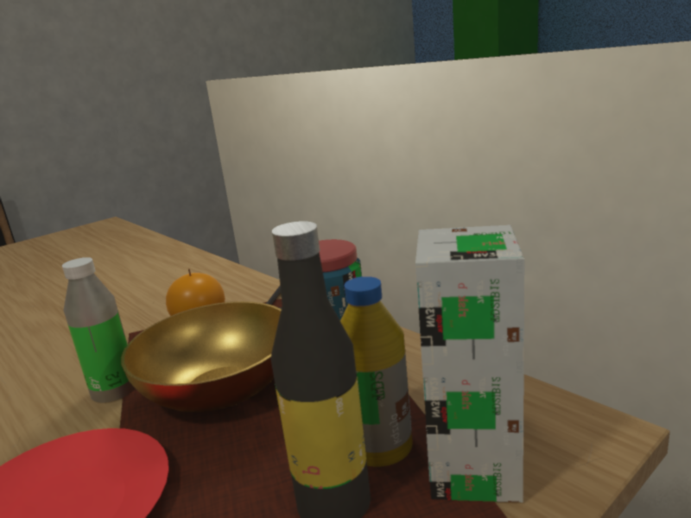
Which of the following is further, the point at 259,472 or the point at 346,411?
the point at 259,472

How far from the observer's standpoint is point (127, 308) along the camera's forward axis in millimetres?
867

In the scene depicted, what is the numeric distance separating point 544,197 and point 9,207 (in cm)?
238.6

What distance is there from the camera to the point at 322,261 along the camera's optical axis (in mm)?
610

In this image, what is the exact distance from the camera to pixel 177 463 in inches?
20.06

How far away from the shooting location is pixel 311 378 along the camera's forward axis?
1.222ft

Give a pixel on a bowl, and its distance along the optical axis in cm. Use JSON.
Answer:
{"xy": [205, 356], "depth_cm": 66.9}

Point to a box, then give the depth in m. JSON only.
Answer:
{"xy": [472, 361], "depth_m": 0.386}

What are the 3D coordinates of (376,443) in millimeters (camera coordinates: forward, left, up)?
(469, -26, -156)

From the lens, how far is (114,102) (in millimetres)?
2675

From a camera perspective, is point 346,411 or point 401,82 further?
point 401,82

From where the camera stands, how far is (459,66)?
0.93 metres

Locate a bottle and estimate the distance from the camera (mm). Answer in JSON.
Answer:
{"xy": [96, 331], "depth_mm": 591}

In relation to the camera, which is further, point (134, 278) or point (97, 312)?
point (134, 278)

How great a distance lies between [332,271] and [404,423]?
201mm

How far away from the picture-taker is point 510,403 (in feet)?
1.29

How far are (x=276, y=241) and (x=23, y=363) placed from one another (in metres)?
0.55

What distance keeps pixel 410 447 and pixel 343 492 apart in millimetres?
103

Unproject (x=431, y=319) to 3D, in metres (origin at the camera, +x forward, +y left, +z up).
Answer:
(0.380, -0.059, -0.041)

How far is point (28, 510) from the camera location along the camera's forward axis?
0.47 meters
